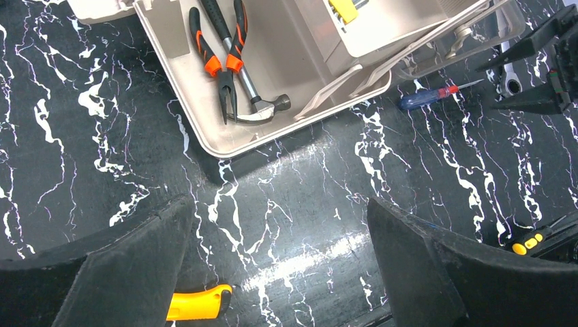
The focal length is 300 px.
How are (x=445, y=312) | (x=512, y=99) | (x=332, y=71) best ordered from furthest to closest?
(x=512, y=99)
(x=332, y=71)
(x=445, y=312)

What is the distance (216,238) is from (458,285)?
30.9 centimetres

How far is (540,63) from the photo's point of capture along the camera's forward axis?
0.526 meters

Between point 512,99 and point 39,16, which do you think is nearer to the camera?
point 39,16

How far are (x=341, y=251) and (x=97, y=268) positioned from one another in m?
0.344

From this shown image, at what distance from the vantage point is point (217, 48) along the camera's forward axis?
385mm

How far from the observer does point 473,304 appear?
68 mm

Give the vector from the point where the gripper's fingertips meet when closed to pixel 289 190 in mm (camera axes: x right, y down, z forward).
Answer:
(10, 13, 232)

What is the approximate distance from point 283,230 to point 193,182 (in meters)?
0.125

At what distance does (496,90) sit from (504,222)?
219 mm

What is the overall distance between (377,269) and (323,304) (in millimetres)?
86

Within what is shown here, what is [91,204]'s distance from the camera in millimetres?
327

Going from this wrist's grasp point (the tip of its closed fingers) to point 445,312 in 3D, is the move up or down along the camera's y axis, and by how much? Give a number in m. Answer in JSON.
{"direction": "down", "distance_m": 0.022}

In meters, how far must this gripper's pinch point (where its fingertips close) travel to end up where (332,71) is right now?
0.174

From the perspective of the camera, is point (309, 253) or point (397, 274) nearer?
point (397, 274)

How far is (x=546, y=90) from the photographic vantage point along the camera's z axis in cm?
39.1

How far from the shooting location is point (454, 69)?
1.567 feet

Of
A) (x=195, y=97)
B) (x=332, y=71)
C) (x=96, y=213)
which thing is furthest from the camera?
(x=195, y=97)

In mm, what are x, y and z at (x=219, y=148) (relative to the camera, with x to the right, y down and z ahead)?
(-80, -23, 366)

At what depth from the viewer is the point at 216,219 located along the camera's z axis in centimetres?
35.5

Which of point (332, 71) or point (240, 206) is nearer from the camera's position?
point (332, 71)

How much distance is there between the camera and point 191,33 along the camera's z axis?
37.2cm

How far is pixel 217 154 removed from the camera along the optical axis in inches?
10.23

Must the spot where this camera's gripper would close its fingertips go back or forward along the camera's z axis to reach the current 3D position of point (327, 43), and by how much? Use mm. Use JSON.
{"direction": "forward", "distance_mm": 114}

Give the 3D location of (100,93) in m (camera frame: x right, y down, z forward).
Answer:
(-0.219, -0.087, 0.349)

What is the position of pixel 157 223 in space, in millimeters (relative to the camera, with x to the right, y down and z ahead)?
(-47, 21, 108)

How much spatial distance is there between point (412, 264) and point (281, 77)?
341 mm
